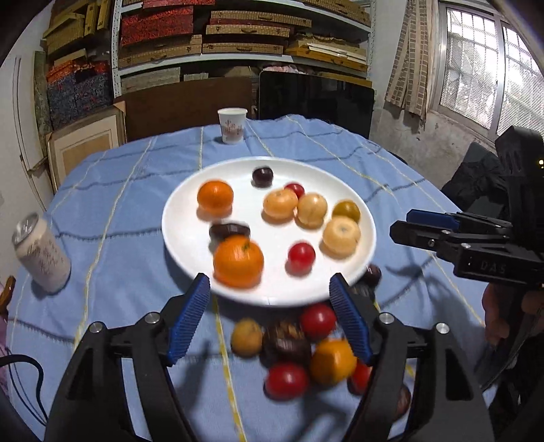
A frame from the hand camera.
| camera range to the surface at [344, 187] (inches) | 11.7 |
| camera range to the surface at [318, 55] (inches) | 42.4 |
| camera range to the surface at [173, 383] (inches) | 4.7 |
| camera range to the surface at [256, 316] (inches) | 7.0 |
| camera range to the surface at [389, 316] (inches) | 2.7 |
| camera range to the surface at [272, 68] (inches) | 44.7 |
